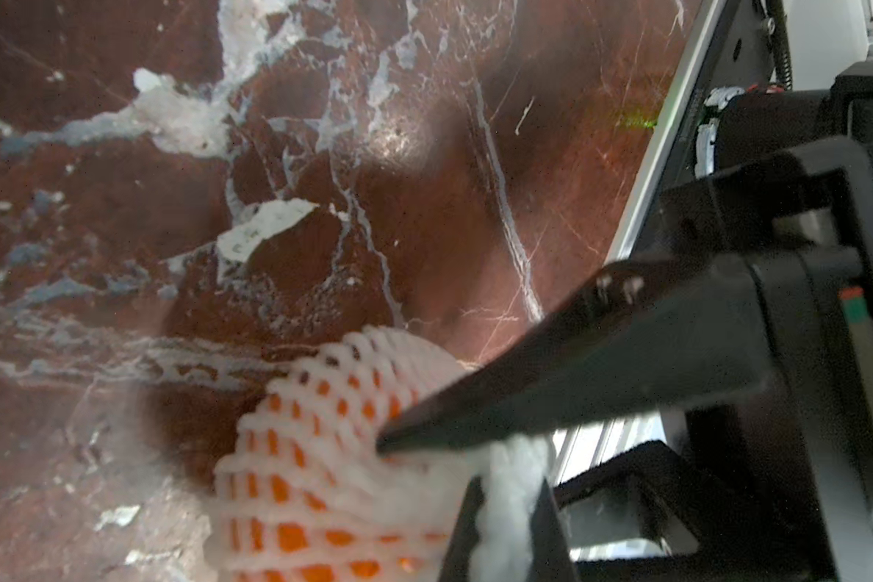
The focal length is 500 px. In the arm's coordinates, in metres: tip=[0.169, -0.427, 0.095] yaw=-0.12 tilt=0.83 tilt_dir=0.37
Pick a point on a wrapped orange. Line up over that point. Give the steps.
Wrapped orange: pixel (297, 538)
Where the gripper would land: (327, 373)
Error right in the picture ~ -0.026 m
Error up in the picture ~ -0.014 m
Picture right, in the arm's axes = (cos(yaw), sin(yaw)) = (cos(-0.12), sin(-0.12)) = (0.993, -0.120)
Picture up, in the arm's axes = (-sin(yaw), cos(yaw)) = (0.120, 0.993)
Move = error right * picture right + error up * picture up = -0.026 * (0.993, -0.120) + (-0.014) * (0.120, 0.993) = (-0.027, -0.011) m
New position = tip + move = (0.169, -0.427) + (-0.027, -0.011) = (0.142, -0.438) m
Length of the move = sqrt((-0.027)**2 + (-0.011)**2) = 0.029 m
Lined up before the move (within 0.02 m)? 0.029 >= 0.02, so no
